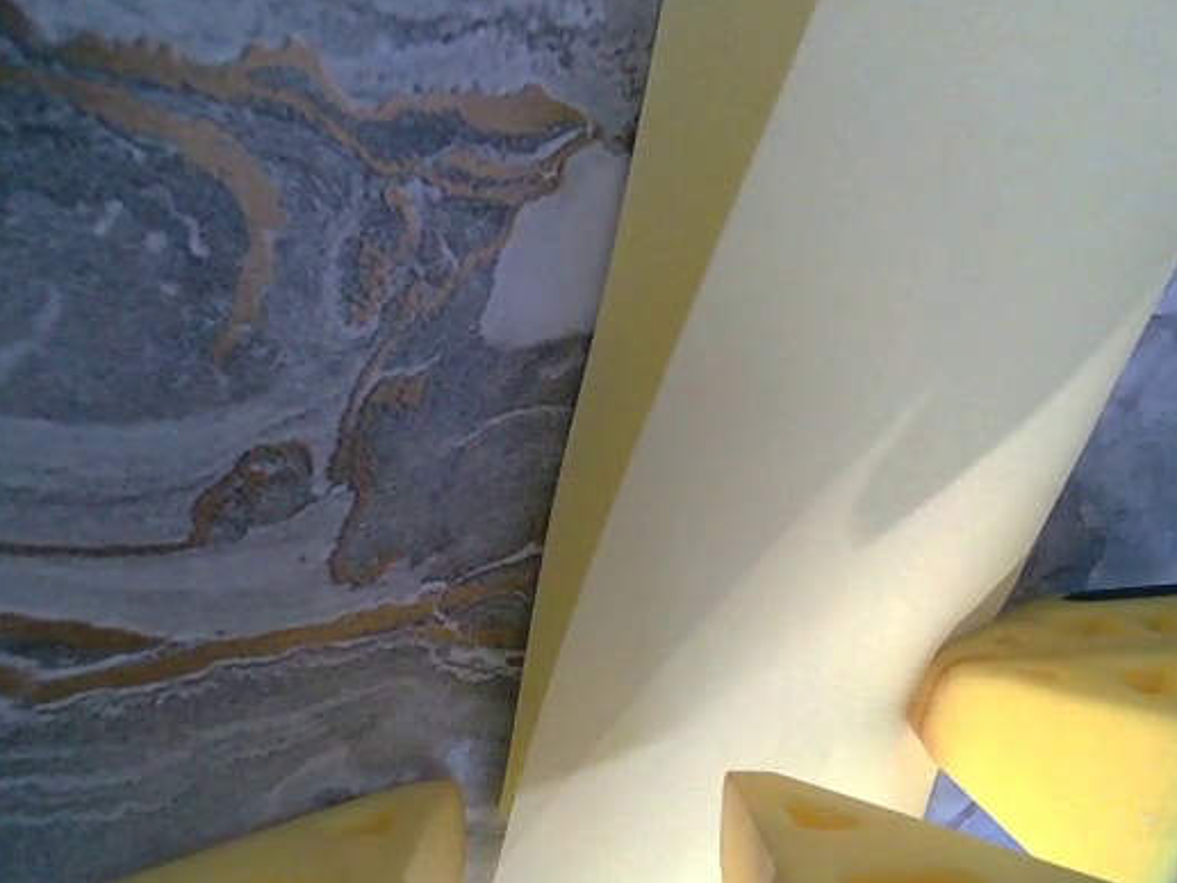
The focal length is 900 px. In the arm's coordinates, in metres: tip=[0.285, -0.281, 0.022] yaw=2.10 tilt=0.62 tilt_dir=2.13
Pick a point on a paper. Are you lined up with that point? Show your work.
Paper: at (1002, 126)
Going straight down, the gripper lands at: (547, 783)
Error right in the image ≈ 0.058 m
Error up in the image ≈ 0.066 m
Image right, in the arm's axes = (cos(yaw), sin(yaw)) = (cos(2.10), sin(2.10)) = (-0.505, 0.863)
Image up, in the arm's axes = (-sin(yaw), cos(yaw)) = (-0.863, -0.505)
Move = error right * image right + error up * image up = 0.058 * (-0.505, 0.863) + 0.066 * (-0.863, -0.505) = (-0.086, 0.017) m
New position = tip + move = (0.285, -0.281) + (-0.086, 0.017) = (0.199, -0.264) m
Length of the move = sqrt((-0.086)^2 + 0.017^2) = 0.088 m
Lined up (within 0.02 m)? 0.088 >= 0.02, so no
